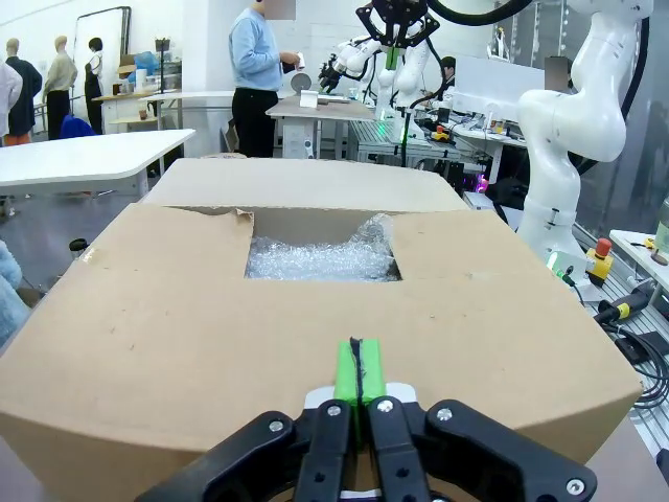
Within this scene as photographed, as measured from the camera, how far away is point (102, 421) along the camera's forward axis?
0.124m

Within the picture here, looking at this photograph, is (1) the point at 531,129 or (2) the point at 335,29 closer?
(1) the point at 531,129

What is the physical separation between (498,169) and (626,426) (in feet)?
7.372

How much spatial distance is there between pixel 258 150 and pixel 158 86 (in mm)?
2148

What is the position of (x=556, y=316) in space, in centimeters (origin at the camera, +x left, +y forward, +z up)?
(-13.5, 19.8, -3.7)

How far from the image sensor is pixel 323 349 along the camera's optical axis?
168 mm

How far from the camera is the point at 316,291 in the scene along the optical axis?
0.207 metres

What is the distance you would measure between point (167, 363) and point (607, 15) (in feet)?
2.537

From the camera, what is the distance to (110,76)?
3.590 m

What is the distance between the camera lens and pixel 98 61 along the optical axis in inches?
131.75

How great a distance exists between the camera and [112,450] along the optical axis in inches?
4.70

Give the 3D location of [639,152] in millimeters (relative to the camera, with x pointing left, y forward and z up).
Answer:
(-2436, 2205, 817)

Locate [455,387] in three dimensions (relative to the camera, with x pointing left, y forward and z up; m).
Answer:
(-0.053, 0.150, -0.057)

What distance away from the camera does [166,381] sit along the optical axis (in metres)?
0.143

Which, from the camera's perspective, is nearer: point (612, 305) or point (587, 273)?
point (612, 305)

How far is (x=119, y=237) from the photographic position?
0.260 m

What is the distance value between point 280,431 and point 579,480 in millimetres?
76

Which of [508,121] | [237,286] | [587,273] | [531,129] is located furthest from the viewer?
[508,121]

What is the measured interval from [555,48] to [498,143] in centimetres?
207.5

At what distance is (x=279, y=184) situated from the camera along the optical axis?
38.8 centimetres

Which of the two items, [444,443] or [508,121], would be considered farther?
[508,121]

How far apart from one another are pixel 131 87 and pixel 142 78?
188 millimetres

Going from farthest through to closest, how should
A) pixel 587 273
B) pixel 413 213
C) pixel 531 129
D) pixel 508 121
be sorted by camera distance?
pixel 508 121
pixel 587 273
pixel 531 129
pixel 413 213
